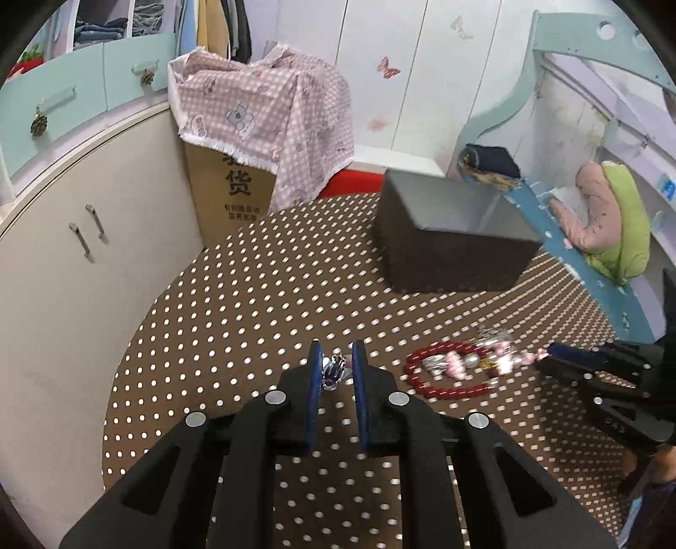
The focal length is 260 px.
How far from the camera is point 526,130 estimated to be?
3.635 ft

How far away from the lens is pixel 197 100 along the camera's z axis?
58.8 cm

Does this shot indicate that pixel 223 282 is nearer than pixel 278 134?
Yes

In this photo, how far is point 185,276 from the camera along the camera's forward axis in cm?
19.9

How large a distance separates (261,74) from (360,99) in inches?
32.34

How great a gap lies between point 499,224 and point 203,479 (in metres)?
0.24

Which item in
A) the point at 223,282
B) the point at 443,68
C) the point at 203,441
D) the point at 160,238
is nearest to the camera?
the point at 203,441

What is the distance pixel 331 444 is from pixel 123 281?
0.78m

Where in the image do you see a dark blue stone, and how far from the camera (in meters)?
(334, 372), 0.133 meters

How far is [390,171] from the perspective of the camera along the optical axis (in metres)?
0.23

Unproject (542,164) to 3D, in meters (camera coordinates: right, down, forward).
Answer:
(1.384, -0.803, 1.236)

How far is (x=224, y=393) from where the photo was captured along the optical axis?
143 millimetres

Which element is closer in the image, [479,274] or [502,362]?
[502,362]

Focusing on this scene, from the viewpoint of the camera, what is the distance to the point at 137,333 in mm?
156

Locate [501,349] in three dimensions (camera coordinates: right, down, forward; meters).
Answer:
(0.128, 0.053, 0.173)

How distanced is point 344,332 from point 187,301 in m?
0.13

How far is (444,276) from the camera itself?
0.671 ft

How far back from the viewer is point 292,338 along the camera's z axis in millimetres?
177
